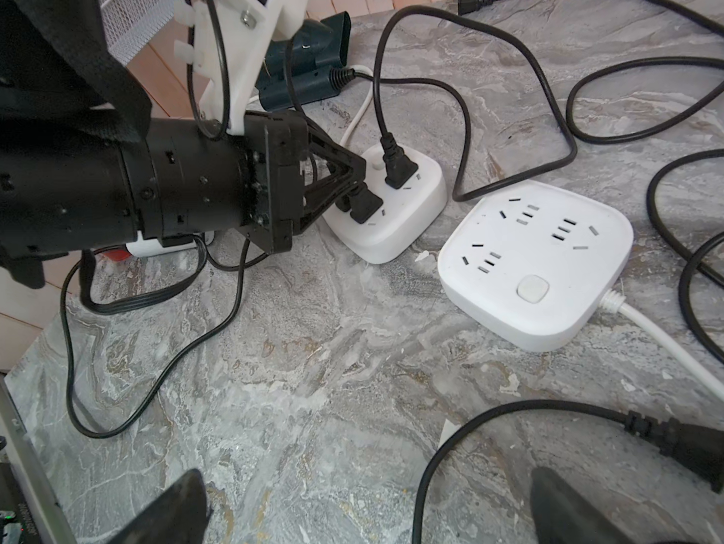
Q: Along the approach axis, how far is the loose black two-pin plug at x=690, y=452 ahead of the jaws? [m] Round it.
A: 0.05 meters
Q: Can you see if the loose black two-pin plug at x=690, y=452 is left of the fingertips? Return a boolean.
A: false
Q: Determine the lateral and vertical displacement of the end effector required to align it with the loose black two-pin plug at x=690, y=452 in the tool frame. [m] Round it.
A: right: 0.15 meters, down: 0.04 meters
